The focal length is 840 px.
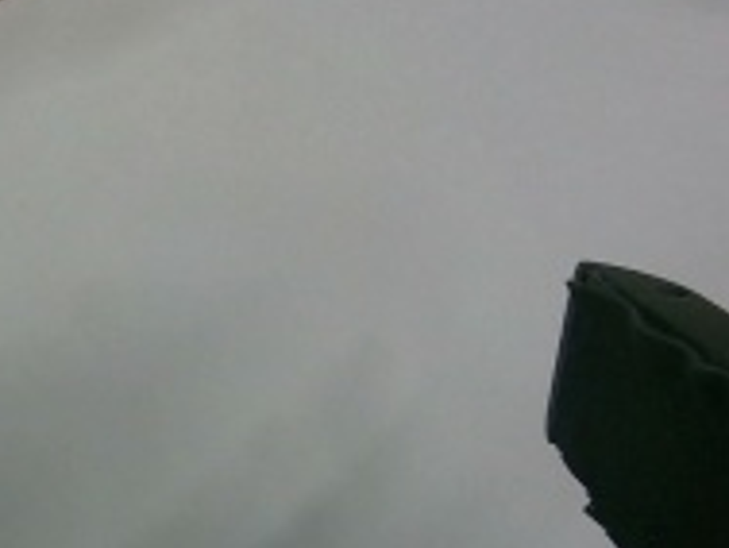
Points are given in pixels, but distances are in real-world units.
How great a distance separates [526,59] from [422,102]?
43 millimetres

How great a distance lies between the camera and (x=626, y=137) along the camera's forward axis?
264 mm

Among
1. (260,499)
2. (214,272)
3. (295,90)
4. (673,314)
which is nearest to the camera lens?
(673,314)

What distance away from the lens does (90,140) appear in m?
0.213

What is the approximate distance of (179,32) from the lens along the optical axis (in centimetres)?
24.5

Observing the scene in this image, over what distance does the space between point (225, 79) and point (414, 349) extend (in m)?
0.096

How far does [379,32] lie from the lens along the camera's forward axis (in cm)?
26.6

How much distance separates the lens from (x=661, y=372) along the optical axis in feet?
0.287

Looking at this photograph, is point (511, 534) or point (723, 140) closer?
point (511, 534)

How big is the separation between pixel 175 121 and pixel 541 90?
0.112 meters

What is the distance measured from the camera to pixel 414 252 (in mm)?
219

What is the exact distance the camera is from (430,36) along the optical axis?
0.887 ft

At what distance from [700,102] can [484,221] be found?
0.310 feet

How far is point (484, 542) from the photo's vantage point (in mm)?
179

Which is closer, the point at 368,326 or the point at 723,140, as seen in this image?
the point at 368,326

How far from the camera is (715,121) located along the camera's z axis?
0.277 meters

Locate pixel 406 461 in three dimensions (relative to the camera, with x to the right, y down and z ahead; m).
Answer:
(0.008, 0.040, 0.185)

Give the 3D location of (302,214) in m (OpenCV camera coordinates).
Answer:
(-0.017, -0.015, 0.216)

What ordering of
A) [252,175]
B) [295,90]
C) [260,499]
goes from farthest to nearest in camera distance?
1. [295,90]
2. [252,175]
3. [260,499]

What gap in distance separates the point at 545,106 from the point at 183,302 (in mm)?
130

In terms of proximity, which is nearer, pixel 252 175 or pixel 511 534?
pixel 511 534

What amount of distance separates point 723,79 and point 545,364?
0.135 m

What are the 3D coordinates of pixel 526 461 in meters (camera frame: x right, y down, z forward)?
(0.034, 0.041, 0.193)
